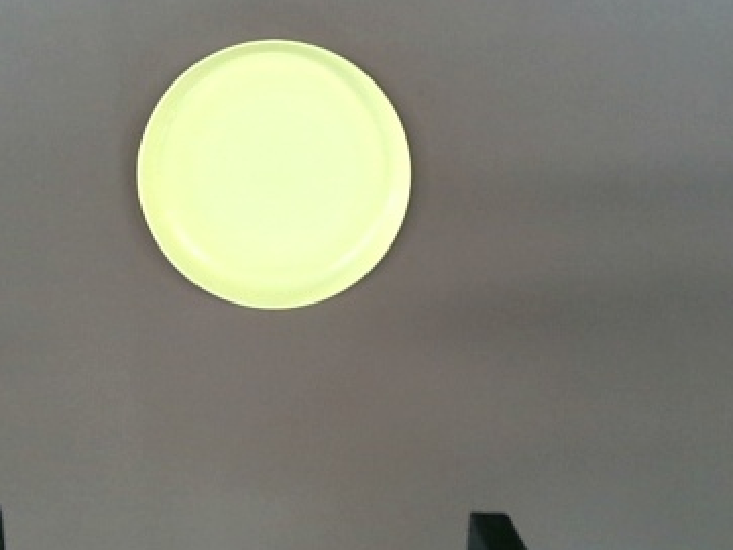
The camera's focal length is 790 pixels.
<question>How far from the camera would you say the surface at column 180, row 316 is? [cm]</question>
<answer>Estimated at 56.9 cm.</answer>
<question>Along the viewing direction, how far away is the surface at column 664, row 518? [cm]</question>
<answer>Its depth is about 66.3 cm.</answer>
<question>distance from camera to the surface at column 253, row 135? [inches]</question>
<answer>Roughly 21.0 in.</answer>
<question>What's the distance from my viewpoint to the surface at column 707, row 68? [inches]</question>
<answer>The camera is 22.0 in from the surface at column 707, row 68.</answer>
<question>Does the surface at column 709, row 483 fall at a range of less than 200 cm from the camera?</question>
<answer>yes</answer>
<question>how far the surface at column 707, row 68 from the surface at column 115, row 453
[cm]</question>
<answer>It comes to 51.2 cm.</answer>
